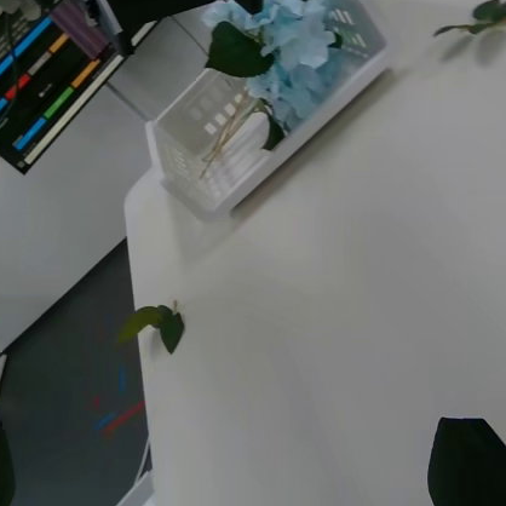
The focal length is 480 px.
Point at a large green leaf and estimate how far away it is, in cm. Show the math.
Location: (230, 50)
Edges: (212, 41), (269, 67)
Span in the image = sqrt((269 - 212)**2 + (67 - 41)**2) = 63 px
True span ~ 8.1 cm
Depth = focal length * true span / span in the image = 480 * 8.1 / 63 = 61.7 cm
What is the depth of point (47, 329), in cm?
279.6
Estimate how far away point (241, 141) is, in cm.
80.8
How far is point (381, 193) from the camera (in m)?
0.509
